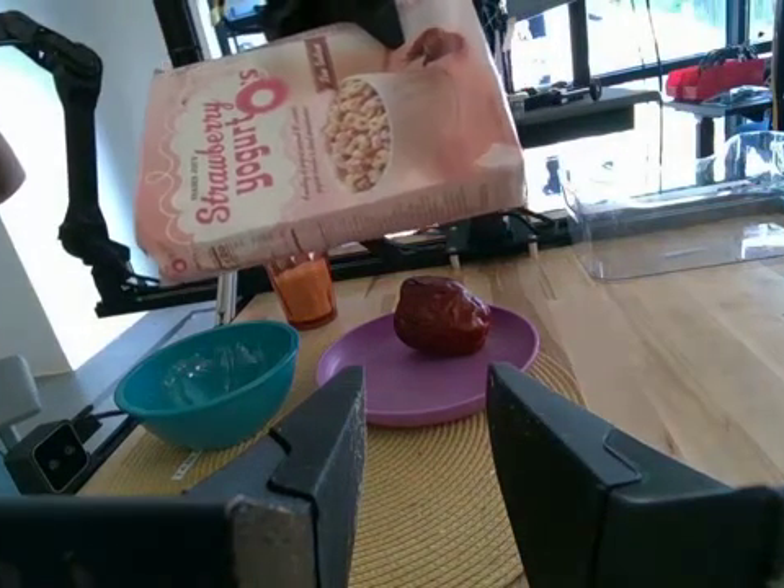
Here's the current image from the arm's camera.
in this photo, which way does the cereal box located at column 334, row 139 have to slide to end up at the teal bowl located at column 208, row 381: right or left?
Answer:
Left.
Compared to the cereal box located at column 334, row 139, is the teal bowl located at column 208, row 381 down or up on screen?
Answer:
Down.
